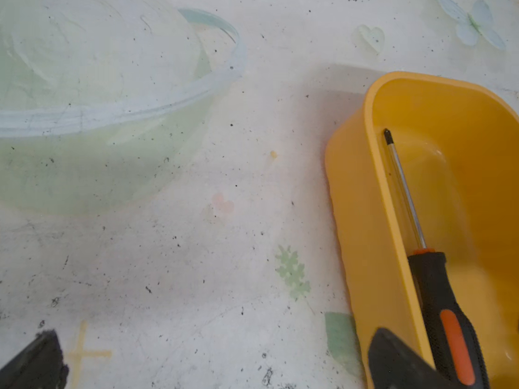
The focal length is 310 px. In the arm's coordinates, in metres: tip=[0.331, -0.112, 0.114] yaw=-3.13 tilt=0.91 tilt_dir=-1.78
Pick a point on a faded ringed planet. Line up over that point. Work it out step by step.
Faded ringed planet: pixel (23, 71)
Where the gripper would land: (168, 337)
Gap right in the picture ~ -0.111 m
Gap up in the picture ~ 0.158 m
Picture right, in the arm's axes = (cos(yaw), sin(yaw)) = (cos(-3.13), sin(-3.13)) = (-1.000, -0.012)
Picture up, in the arm's axes = (-sin(yaw), cos(yaw)) = (0.012, -1.000)
Move = gap right * picture right + gap up * picture up = -0.111 * (-1.000, -0.012) + 0.158 * (0.012, -1.000) = (0.113, -0.157) m
New position = tip + move = (0.331, -0.112) + (0.113, -0.157) = (0.444, -0.269) m
Length of the move = sqrt(0.113**2 + (-0.157)**2) = 0.193 m
Lined up before moving (within 0.02 m)? 0.193 >= 0.02, so no
